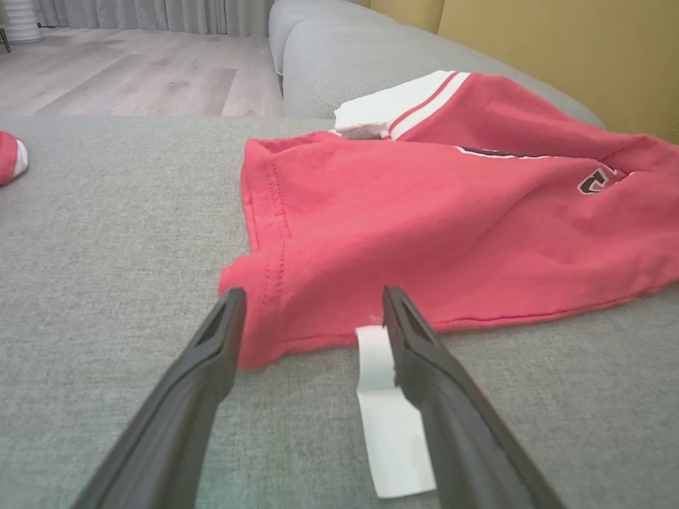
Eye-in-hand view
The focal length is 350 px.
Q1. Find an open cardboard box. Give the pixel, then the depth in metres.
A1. Can't see any open cardboard box.

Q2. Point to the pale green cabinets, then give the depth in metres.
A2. Not in the image.

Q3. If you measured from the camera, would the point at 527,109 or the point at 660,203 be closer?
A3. The point at 660,203.

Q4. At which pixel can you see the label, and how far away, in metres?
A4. 387,416, 0.118 m

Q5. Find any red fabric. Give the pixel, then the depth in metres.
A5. 313,310, 0.134 m

